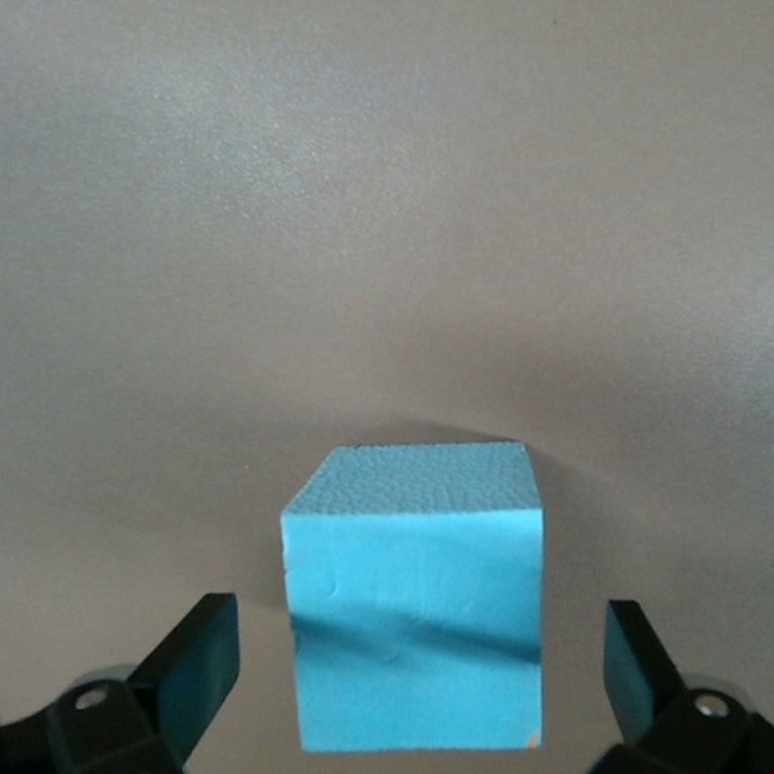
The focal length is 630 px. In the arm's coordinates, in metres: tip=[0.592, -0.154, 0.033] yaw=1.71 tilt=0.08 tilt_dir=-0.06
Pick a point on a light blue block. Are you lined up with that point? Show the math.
Light blue block: pixel (418, 607)
Going straight down, the gripper lands at: (422, 630)
Error right in the picture: about 0.002 m
Error up in the picture: about 0.018 m
Picture right, in the arm's axes = (cos(yaw), sin(yaw)) = (cos(1.71), sin(1.71)) = (-0.139, 0.990)
Picture up, in the arm's axes = (-sin(yaw), cos(yaw)) = (-0.990, -0.139)
Move = error right * picture right + error up * picture up = 0.002 * (-0.139, 0.990) + 0.018 * (-0.990, -0.139) = (-0.018, -0.001) m
New position = tip + move = (0.592, -0.154) + (-0.018, -0.001) = (0.574, -0.155) m
Length of the move = sqrt((-0.018)^2 + (-0.001)^2) = 0.018 m
Lined up (within 0.02 m)? 0.018 < 0.02, so yes
